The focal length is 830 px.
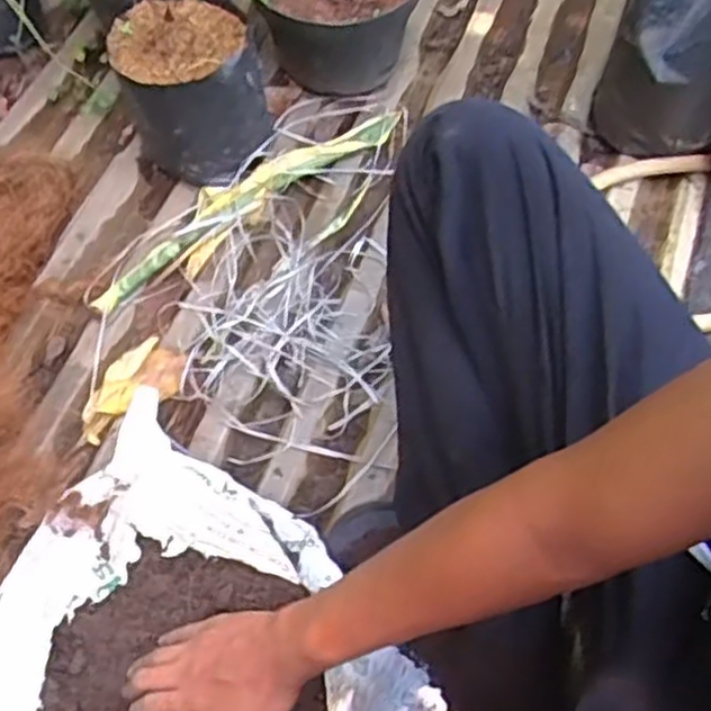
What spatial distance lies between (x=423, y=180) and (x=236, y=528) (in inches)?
13.91

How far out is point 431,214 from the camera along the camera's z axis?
1.856 feet

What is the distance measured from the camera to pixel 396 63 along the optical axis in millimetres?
1110

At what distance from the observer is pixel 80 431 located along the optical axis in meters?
0.862

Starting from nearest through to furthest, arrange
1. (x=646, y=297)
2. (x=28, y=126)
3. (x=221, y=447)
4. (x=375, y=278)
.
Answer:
1. (x=646, y=297)
2. (x=221, y=447)
3. (x=375, y=278)
4. (x=28, y=126)

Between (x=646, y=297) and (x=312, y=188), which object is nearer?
(x=646, y=297)

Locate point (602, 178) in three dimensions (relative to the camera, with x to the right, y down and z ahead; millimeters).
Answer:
(299, -215, 1001)

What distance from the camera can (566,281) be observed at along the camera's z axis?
1.833ft

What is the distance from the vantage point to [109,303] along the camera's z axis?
897 mm

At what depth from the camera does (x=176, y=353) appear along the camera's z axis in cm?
86.7

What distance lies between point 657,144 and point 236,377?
0.564 metres

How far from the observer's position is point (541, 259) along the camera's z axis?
0.560 meters

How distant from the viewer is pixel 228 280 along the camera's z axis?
0.904m

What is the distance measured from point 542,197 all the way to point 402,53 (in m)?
0.632

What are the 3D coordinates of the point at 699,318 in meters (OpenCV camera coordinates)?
(0.377, -0.040, 0.901)

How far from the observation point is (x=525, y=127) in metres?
0.568

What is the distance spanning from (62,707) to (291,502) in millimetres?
266

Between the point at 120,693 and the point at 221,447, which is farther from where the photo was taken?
the point at 221,447

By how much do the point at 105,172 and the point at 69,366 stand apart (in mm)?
271

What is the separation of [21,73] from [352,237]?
494 mm

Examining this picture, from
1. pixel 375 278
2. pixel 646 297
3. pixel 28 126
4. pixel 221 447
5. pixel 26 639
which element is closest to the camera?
pixel 646 297

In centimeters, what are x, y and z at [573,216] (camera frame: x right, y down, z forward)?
(14.8, -9.4, 56.1)

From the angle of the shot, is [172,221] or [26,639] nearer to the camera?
[26,639]
